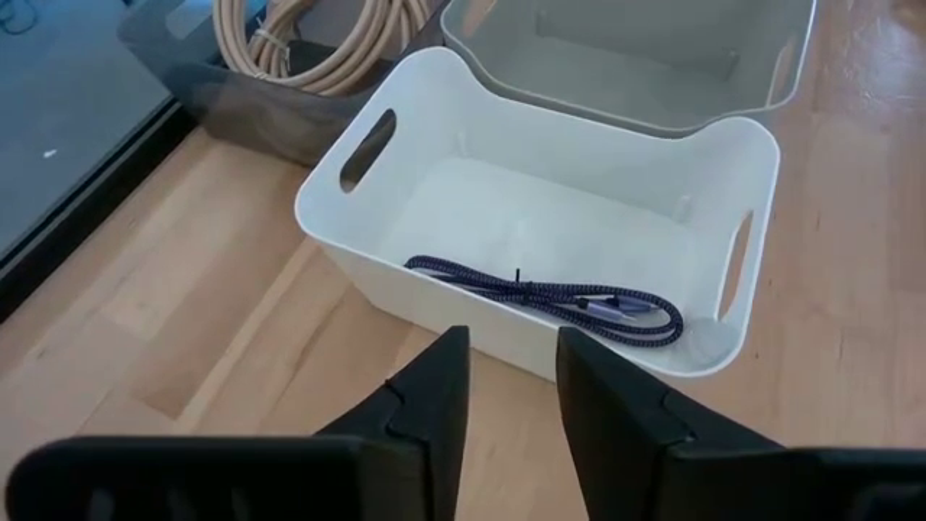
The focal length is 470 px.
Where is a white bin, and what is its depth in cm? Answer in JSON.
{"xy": [507, 187], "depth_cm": 30.9}
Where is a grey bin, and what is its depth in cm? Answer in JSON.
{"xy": [651, 65], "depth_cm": 36.1}
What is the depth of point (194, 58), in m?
0.34
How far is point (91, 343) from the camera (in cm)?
27.5
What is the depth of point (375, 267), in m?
0.21
